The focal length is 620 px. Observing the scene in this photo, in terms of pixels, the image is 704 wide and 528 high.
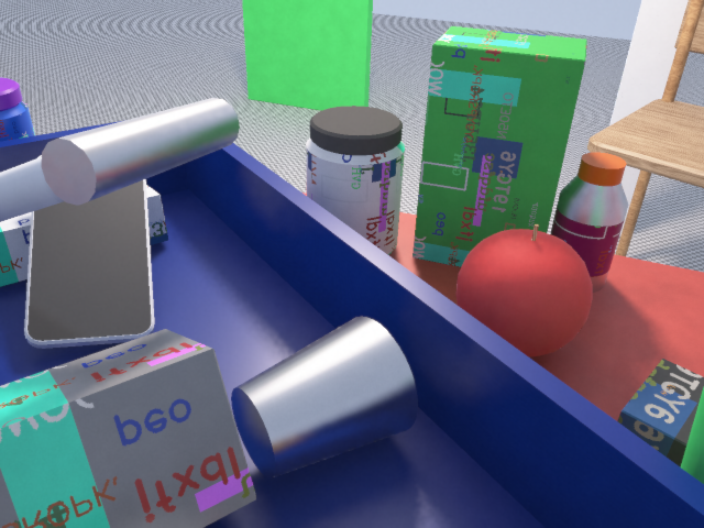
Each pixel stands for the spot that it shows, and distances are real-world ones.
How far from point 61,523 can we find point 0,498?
2.3 centimetres

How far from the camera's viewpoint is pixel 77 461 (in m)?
0.229

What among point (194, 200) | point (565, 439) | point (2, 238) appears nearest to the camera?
point (565, 439)

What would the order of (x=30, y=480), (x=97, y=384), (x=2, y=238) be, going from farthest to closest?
1. (x=2, y=238)
2. (x=97, y=384)
3. (x=30, y=480)

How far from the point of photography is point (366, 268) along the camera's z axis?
0.364 meters

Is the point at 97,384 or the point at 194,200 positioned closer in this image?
the point at 97,384

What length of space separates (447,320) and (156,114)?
6.74 inches

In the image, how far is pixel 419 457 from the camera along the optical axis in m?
0.330

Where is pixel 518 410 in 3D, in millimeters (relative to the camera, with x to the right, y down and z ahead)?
(77, 68, 288)

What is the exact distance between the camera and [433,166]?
46.0 cm

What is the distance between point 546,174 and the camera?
1.429 ft

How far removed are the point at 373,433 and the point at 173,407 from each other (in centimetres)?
10.4

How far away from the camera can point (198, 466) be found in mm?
253

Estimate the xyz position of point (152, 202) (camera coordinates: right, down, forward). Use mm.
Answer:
(-155, -48, 484)

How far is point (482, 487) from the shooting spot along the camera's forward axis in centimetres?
31.4

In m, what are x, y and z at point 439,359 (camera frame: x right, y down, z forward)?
(0.046, 0.050, 0.329)

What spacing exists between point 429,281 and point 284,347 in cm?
13.4

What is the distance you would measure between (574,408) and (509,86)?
234 millimetres

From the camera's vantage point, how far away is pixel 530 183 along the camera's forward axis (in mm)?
442

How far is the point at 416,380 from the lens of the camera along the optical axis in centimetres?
35.4

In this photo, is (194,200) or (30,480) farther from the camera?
(194,200)

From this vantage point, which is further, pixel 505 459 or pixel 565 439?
pixel 505 459

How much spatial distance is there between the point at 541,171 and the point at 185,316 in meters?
0.267
